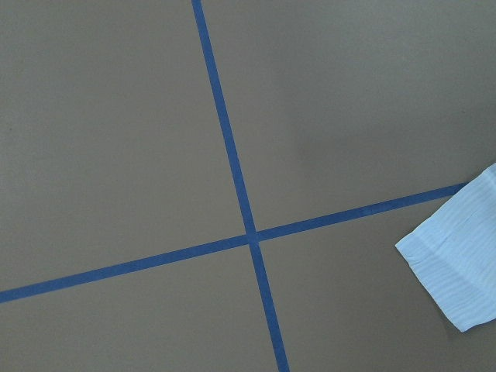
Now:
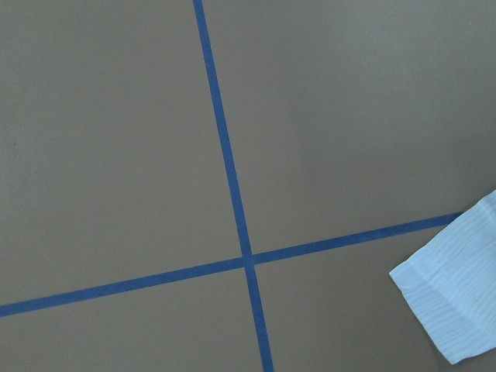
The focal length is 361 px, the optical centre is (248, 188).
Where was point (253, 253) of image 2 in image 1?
[257, 230]
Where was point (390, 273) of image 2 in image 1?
[396, 245]
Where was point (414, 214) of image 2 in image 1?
[418, 185]
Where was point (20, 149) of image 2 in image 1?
[17, 133]
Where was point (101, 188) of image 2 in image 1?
[101, 170]
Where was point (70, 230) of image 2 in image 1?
[72, 213]
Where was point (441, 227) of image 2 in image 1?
[447, 198]
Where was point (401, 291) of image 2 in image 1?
[407, 262]
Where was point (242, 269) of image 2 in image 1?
[247, 246]
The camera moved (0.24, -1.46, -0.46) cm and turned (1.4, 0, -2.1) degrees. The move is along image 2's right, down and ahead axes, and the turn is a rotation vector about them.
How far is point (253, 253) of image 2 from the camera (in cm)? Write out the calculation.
Same point in image 1: (257, 230)
Lens distortion: small
With the camera's turn undone = (257, 230) rotated by (-1.4, 0, 2.1) degrees = (255, 239)
Parallax in y = 239 - 253 = -14 px
Pixels from centre = 239 - 188 = 51 px
Depth = (focal length * move down - pixels from centre * move ahead) / parallax = (361 * (-1.46) - 51 * (-0.46)) / (-14) = (-527.06 - (-23.46)) / (-14) = -503.6 / (-14) = 36.0 cm
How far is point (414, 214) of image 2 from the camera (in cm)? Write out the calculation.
Same point in image 1: (418, 185)
Lens distortion: small
With the camera's turn undone = (418, 185) rotated by (-1.4, 0, 2.1) degrees = (418, 200)
Parallax in y = 200 - 214 = -14 px
Pixels from centre = 200 - 188 = 12 px
Depth = (focal length * move down - pixels from centre * move ahead) / parallax = (361 * (-1.46) - 12 * (-0.46)) / (-14) = (-527.06 - (-5.52)) / (-14) = -521.54 / (-14) = 37.3 cm
